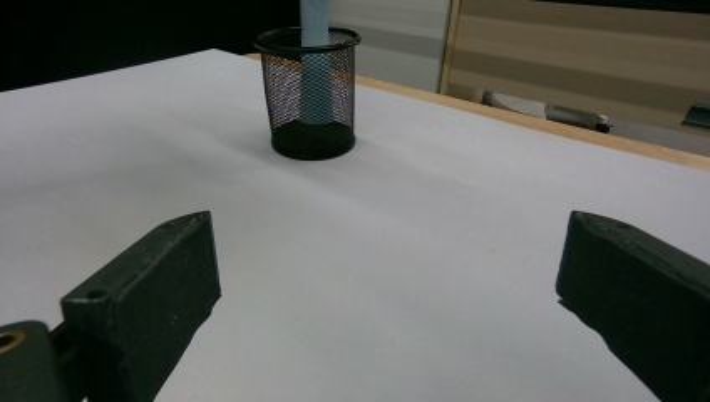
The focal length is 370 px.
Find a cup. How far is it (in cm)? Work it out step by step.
Location: (308, 92)
Edges: (307, 47), (307, 159)
Apparent size = 159 - 47 = 112 px
Actual size: about 9.6 cm
Depth = focal length * actual size / apparent size = 370 * 9.6 / 112 = 31.7 cm
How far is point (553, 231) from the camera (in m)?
0.255
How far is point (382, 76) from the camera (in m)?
1.643
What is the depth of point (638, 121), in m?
1.198
